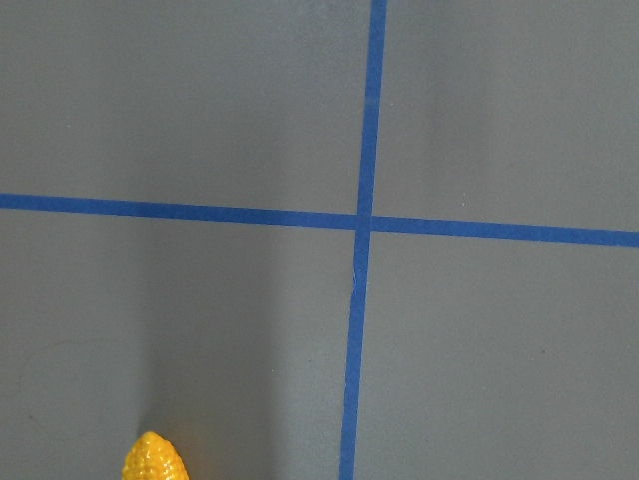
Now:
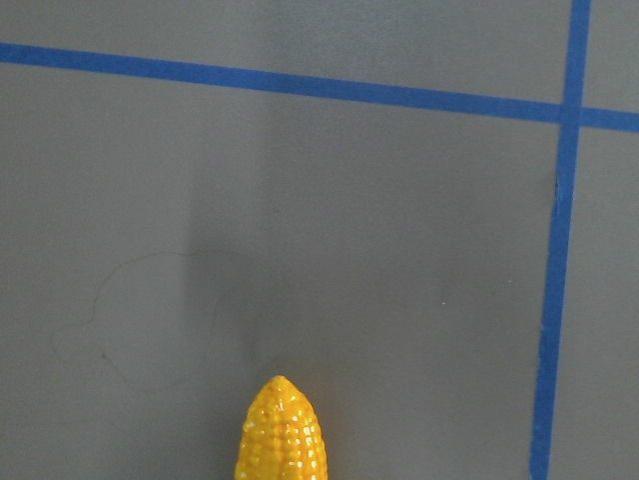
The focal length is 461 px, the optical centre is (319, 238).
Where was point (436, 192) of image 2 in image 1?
[263, 288]
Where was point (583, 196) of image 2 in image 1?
[375, 285]
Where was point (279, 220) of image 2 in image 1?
[147, 314]
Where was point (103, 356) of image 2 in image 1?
[29, 417]
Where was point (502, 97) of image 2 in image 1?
[310, 212]
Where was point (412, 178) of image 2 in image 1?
[244, 278]
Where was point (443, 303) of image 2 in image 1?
[272, 369]
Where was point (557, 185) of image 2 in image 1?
[354, 278]
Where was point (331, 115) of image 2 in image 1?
[180, 233]
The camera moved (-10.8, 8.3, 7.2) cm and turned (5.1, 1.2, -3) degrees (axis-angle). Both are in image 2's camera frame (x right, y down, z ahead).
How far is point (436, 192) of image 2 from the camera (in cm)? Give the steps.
In image 1: (263, 288)
Lens distortion: small
Corrected for the turn = (263, 288) rotated by (-5.1, -1.2, 3) degrees = (249, 327)
Disparity in x = 249 - 436 = -187 px
Pixels from centre = 249 - 319 = -70 px
Depth = (focal length · move right - pixels from centre · move ahead) / disparity = (461 · (-10.8) - (-70) · 7.2) / (-187) = (-4978.8 - (-504)) / (-187) = -4474.8 / (-187) = 23.9 cm
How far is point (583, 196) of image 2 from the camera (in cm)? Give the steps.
In image 1: (375, 285)
Lens distortion: small
Corrected for the turn = (375, 285) rotated by (-5.1, -1.2, 3) degrees = (362, 329)
Disparity in x = 362 - 583 = -221 px
Pixels from centre = 362 - 319 = 43 px
Depth = (focal length · move right - pixels from centre · move ahead) / disparity = (461 · (-10.8) - 43 · 7.2) / (-221) = (-4978.8 - 309.6) / (-221) = -5288.4 / (-221) = 23.9 cm
